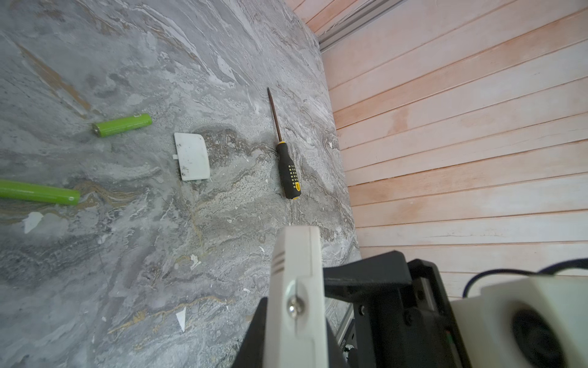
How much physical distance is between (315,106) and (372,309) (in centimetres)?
47.7

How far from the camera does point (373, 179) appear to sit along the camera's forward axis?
0.66 m

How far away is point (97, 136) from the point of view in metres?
0.17

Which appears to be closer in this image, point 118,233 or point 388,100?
point 118,233

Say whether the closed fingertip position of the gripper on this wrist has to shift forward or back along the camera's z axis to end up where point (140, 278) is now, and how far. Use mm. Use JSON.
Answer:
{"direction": "forward", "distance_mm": 81}

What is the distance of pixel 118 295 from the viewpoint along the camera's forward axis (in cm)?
16.2

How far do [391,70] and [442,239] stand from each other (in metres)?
0.48

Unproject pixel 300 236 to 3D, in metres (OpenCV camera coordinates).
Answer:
(0.004, 0.015, 0.069)

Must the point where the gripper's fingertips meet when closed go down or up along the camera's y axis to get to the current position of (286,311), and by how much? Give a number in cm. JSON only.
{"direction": "up", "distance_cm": 1.9}

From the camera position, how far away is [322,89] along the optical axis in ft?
1.93

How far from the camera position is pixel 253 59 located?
0.35 metres

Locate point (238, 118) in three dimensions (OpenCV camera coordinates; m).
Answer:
(-0.072, -0.096, 0.298)

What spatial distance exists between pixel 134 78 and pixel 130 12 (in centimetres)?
6.3

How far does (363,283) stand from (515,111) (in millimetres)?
636

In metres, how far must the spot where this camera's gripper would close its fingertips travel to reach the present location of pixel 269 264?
0.22

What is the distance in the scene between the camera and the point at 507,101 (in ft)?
1.58

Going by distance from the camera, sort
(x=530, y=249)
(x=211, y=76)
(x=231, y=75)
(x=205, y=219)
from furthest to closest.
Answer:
(x=530, y=249) > (x=231, y=75) > (x=211, y=76) > (x=205, y=219)

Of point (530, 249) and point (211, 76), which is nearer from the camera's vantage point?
point (211, 76)

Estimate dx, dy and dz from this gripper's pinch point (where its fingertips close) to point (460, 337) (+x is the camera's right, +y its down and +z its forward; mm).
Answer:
(101, 29, 25)

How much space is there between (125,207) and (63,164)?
4.8 centimetres

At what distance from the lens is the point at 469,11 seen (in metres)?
0.49

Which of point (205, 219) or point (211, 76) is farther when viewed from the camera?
point (211, 76)

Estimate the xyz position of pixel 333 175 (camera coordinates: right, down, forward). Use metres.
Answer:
(0.123, -0.036, 0.558)

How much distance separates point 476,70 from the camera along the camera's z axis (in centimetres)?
50.2

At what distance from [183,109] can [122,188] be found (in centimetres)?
10.3

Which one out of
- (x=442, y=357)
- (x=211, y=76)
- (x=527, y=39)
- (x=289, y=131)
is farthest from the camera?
(x=527, y=39)

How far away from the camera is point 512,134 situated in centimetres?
48.6
